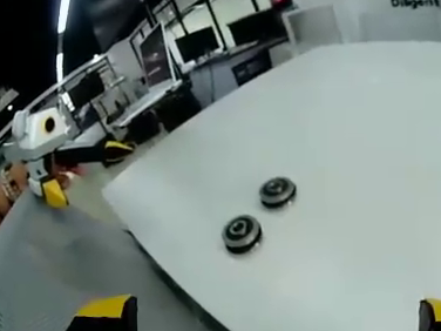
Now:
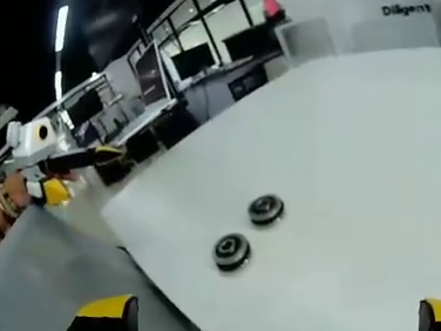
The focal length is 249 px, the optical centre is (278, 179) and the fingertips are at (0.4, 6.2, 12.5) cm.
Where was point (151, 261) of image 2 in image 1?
[156, 245]
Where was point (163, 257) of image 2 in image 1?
[169, 241]
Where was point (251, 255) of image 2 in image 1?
[263, 238]
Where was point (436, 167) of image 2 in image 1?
out of view
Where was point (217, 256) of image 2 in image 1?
[227, 238]
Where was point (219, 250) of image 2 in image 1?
[230, 231]
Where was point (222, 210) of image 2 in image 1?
[229, 194]
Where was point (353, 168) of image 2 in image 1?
[364, 154]
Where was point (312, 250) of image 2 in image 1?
[325, 235]
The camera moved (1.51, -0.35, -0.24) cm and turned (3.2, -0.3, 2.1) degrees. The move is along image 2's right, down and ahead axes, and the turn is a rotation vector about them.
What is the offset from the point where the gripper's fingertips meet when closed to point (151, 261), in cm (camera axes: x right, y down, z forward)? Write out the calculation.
In image 1: (156, 245)
Lens distortion: too large to triangulate
Depth by eye: about 30.5 cm
Right of the camera: about -17.9 cm
Down from the camera: about 11.5 cm
From the fingertips = (right, down, depth) - fingertips = (-17.9, 11.5, 30.5) - (0.4, 6.2, 12.5) = (-18.3, 5.3, 18.0) cm
Would the fingertips close on that exact spot? no
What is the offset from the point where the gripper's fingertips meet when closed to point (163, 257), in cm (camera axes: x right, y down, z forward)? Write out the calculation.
In image 1: (169, 241)
Lens distortion: too large to triangulate
Depth by eye: about 30.4 cm
Right of the camera: about -15.8 cm
Down from the camera: about 10.7 cm
From the fingertips = (right, down, depth) - fingertips = (-15.8, 10.7, 30.4) - (0.4, 6.2, 12.5) = (-16.2, 4.5, 17.9) cm
Would the fingertips close on that exact spot? no
